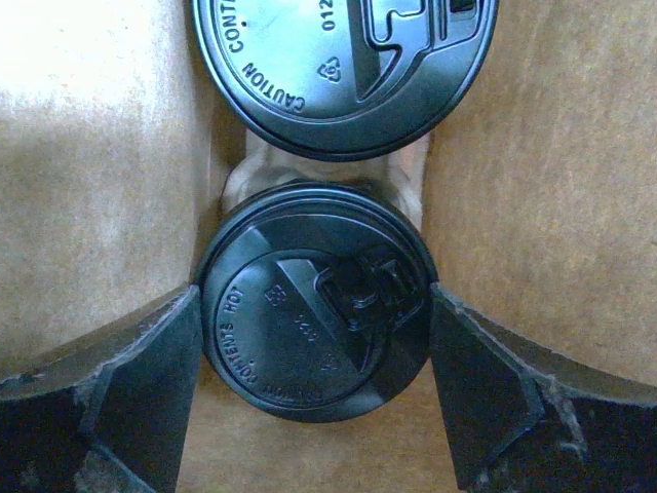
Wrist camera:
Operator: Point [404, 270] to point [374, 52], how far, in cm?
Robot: Close to 6.5 cm.
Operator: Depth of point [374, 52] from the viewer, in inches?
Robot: About 5.0 in from the camera.
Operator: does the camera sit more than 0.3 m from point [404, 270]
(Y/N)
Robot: N
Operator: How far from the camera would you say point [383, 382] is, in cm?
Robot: Point [383, 382] sits about 14.6 cm away.
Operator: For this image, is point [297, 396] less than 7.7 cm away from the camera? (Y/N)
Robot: N
